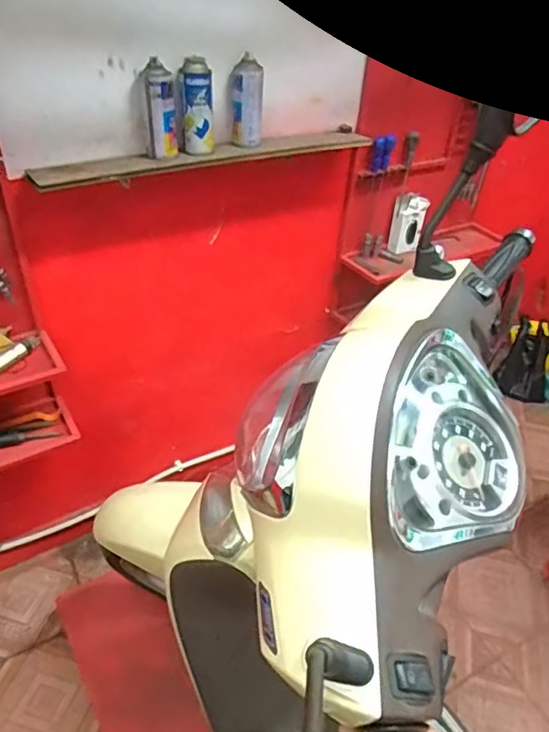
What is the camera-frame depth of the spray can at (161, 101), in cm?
108.2
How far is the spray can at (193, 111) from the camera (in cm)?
112.5
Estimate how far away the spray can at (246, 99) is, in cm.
119.1
